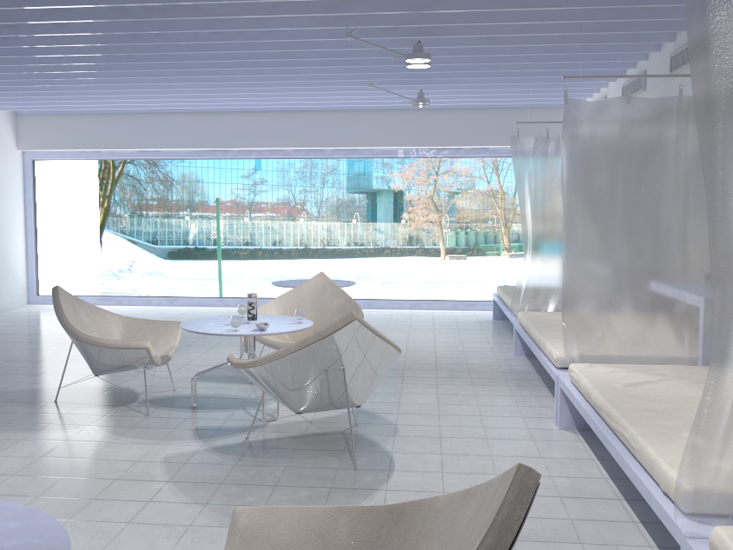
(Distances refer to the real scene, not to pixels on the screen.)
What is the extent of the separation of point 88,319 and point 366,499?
8.49 feet

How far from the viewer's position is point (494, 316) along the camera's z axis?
346 inches

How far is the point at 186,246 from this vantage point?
37.7ft

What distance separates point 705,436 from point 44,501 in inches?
102

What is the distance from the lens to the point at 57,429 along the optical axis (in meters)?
4.30

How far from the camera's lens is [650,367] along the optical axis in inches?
163

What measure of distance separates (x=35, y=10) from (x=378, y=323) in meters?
4.75

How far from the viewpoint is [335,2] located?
478cm

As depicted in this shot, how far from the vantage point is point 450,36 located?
5.45 m

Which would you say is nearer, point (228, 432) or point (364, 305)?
point (228, 432)

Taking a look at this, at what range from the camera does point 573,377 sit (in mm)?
4096

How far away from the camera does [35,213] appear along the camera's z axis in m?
9.97

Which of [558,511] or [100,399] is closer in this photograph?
[558,511]

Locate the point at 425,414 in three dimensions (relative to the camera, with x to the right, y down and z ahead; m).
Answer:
(0.36, 0.85, 4.71)

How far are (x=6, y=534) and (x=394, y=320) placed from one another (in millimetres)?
7158

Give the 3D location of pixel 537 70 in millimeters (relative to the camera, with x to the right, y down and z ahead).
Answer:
(1559, -1866, 7099)

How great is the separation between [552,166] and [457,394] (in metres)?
2.34

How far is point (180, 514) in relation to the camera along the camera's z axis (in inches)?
123

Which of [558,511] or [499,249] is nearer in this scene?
[558,511]

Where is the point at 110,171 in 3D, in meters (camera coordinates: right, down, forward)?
(-3.85, -1.56, 11.48)

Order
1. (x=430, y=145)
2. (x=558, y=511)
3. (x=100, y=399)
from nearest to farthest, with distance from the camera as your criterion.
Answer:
(x=558, y=511)
(x=100, y=399)
(x=430, y=145)

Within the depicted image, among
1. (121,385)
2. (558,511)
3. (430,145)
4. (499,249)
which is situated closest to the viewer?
(558,511)

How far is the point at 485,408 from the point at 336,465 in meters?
1.42
